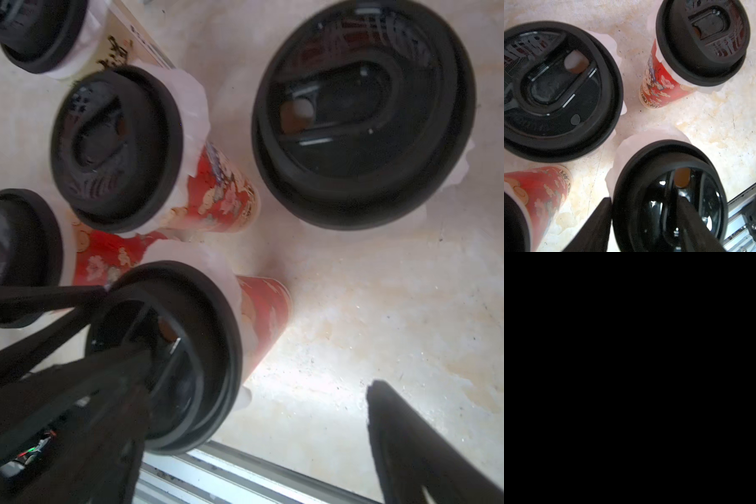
Would you say the black lid at pixel [549, 91] is less than 5 cm from the gripper's fingertips? Yes or no? No
